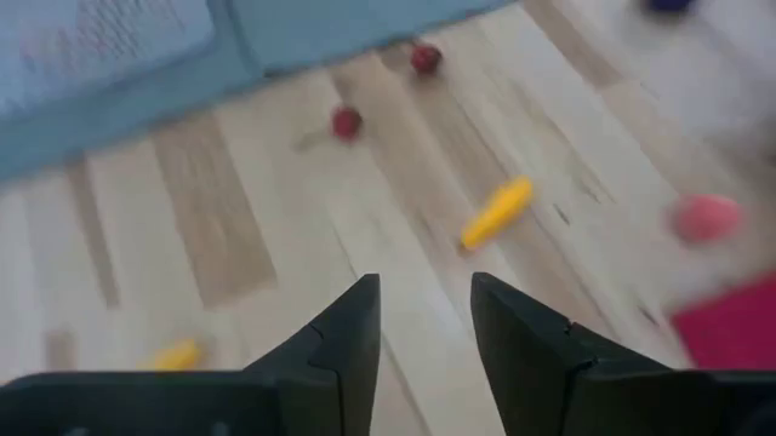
Input: Nudging the pink ball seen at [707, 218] so it sits further from the image's vertical centre line means moving it which way, right or left?
[A] right
[B] left
Output: [A] right
Input: If a finger tracing straight across the picture must touch the pink ball before the small red fruit seen at [427, 55], does it start from the left or right?
[A] right
[B] left
Output: [A] right
